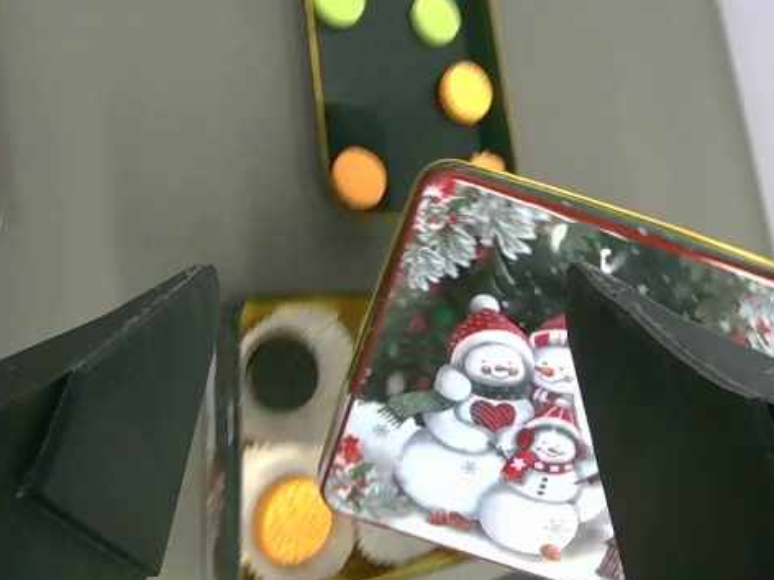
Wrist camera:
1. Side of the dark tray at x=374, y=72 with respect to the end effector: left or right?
Left.
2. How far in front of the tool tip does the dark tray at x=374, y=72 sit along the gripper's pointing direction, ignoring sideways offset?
12.4 in.
